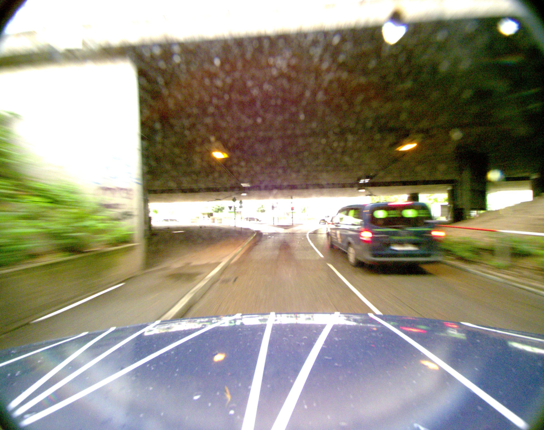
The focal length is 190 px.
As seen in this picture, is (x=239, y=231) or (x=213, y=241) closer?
(x=213, y=241)

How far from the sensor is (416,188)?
23.3m

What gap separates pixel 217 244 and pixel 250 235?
180 inches

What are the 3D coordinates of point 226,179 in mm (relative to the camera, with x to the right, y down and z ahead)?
(-3456, -2796, 14289)

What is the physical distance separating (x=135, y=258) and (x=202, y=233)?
13234mm

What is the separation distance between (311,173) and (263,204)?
135 ft

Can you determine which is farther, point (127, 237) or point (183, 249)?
point (183, 249)

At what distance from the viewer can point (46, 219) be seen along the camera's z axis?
4021 millimetres

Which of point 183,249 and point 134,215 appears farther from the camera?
point 183,249

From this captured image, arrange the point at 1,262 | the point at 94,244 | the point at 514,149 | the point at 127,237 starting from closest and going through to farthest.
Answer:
the point at 1,262 → the point at 94,244 → the point at 127,237 → the point at 514,149

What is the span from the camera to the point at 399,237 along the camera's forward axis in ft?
14.7

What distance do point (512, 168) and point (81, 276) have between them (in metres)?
21.9

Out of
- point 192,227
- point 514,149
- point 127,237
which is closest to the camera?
point 127,237

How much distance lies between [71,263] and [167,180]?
11518 mm

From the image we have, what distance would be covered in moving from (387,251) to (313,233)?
475 inches

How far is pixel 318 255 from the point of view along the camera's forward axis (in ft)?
25.4

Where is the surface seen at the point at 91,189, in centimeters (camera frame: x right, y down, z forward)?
(-448, -69, 472)

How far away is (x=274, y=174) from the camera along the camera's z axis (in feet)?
42.4

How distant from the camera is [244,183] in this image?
1563 cm

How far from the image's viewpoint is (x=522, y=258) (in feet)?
14.0

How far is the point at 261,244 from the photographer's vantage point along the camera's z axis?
11.2 meters

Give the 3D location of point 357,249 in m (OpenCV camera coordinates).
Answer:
(2.17, 0.82, 4.91)

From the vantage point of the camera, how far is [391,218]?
4.46 m
